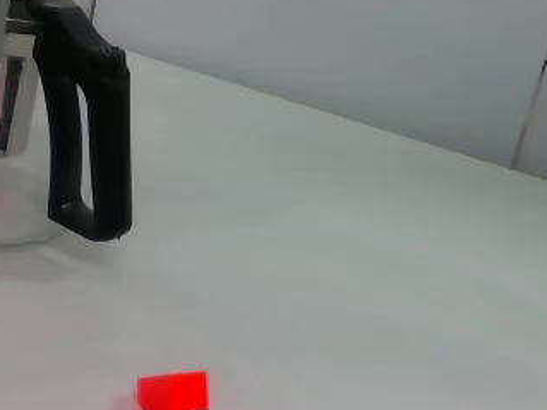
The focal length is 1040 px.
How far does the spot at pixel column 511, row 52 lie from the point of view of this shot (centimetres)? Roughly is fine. 85
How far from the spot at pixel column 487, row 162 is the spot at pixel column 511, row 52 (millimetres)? 94
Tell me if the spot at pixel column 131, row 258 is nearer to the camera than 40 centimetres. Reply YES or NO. NO
